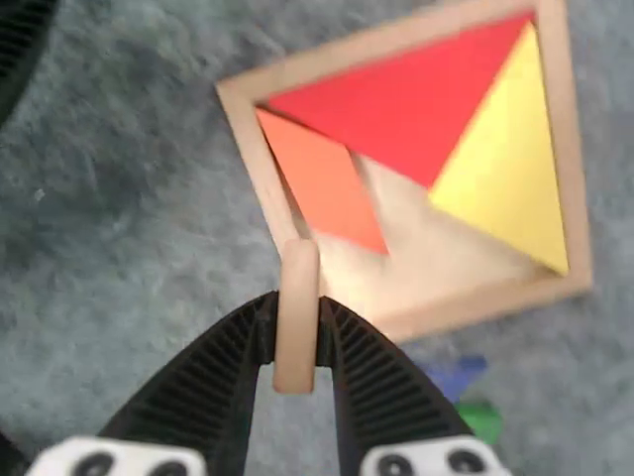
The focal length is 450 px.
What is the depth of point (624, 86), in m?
0.172
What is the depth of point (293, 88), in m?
0.161
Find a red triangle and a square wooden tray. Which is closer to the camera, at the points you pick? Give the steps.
Red triangle: pixel (401, 109), depth ≈ 16.3 cm
Square wooden tray: pixel (446, 277), depth ≈ 19.5 cm
Comparison: 16.3 < 19.5
Closer: red triangle
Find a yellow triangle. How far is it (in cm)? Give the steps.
Pixel: (496, 183)
Edge pixels: (447, 163), (552, 149)
Size in pixels = √((552 − 447)² + (163 − 149)²) = 106 px
Actual size ≈ 3.9 cm
Depth = focal length × actual size ÷ size in pixels = 450 × 3.9 ÷ 106 = 16.6 cm
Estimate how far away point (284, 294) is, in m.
0.121
